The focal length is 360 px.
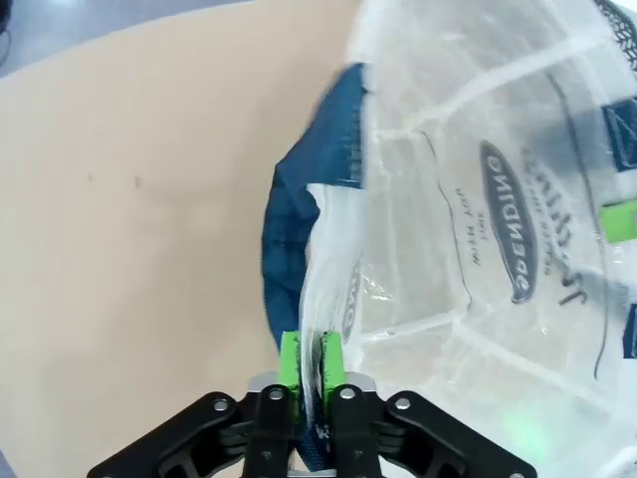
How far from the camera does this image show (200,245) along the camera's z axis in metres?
0.37

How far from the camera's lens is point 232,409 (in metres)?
0.09

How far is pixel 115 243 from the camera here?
13.66 inches

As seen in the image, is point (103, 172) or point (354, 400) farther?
point (103, 172)

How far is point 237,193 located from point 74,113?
0.740 feet

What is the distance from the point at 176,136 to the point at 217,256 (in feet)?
0.45

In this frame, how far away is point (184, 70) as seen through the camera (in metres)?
0.34

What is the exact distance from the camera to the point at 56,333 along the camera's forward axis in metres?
0.34

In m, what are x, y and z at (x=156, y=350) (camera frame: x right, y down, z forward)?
(-0.191, 0.104, 0.367)

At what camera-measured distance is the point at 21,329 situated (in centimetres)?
32.9

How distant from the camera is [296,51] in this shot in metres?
0.36

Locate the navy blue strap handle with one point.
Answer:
[298,209]

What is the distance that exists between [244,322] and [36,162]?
0.32 metres

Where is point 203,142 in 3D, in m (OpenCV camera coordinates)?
(-0.130, -0.122, 0.355)

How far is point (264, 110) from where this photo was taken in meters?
0.36

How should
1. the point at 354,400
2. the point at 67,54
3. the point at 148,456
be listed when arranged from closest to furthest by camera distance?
the point at 148,456, the point at 354,400, the point at 67,54

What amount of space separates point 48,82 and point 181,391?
413mm

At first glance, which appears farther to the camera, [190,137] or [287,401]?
[190,137]
